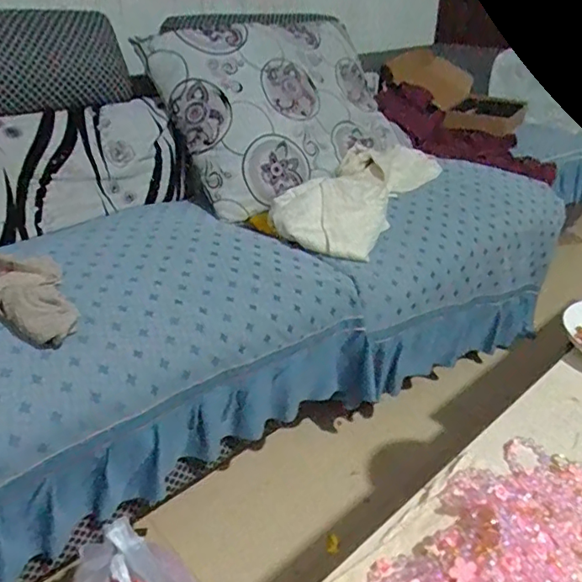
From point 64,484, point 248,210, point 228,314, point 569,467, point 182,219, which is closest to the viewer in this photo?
point 569,467

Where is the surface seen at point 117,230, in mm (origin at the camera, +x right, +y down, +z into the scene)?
(-400, -138, 1251)

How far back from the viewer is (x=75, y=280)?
3.299 ft

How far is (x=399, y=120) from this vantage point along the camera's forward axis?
1.907m

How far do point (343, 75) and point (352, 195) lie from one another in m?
0.498

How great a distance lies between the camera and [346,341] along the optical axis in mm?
1182

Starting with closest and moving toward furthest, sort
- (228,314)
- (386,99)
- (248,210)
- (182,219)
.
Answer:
(228,314)
(182,219)
(248,210)
(386,99)

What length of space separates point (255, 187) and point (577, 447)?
1.007 metres

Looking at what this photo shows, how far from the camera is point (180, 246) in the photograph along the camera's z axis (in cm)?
113.3

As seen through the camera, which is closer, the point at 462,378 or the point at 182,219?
the point at 182,219

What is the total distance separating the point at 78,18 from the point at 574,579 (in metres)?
1.347

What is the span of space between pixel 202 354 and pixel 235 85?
0.810m

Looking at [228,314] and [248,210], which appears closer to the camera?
[228,314]

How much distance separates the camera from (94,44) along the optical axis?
1.365m

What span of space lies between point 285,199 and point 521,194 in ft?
2.456

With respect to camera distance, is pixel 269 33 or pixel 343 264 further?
pixel 269 33

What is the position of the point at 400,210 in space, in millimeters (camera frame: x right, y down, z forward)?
(283, -207, 1402)

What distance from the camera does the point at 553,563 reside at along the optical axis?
477 millimetres

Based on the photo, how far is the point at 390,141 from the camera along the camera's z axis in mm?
1639

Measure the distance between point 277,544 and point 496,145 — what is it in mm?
1513

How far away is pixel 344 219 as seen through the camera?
1.321 meters

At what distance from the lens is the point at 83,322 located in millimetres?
896

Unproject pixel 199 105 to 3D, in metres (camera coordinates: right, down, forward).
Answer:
(-0.236, -0.480, 1.408)
